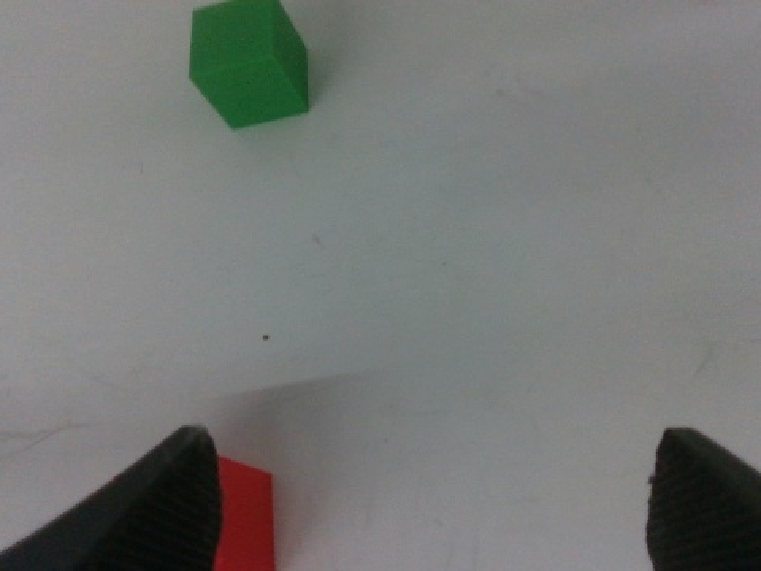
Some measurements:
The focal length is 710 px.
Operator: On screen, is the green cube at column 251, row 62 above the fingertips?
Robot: Yes.
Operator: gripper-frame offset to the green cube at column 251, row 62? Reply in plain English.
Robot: To bring the fingertips to the green cube at column 251, row 62, the gripper must move 87 mm left, 53 mm up and 307 mm forward.
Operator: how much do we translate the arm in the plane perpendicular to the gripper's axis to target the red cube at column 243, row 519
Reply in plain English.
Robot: Centering the claw on the red cube at column 243, row 519 means moving it 72 mm left and 129 mm down.
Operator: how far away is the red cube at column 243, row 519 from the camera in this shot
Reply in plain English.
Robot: The image puts the red cube at column 243, row 519 at a depth of 310 mm.
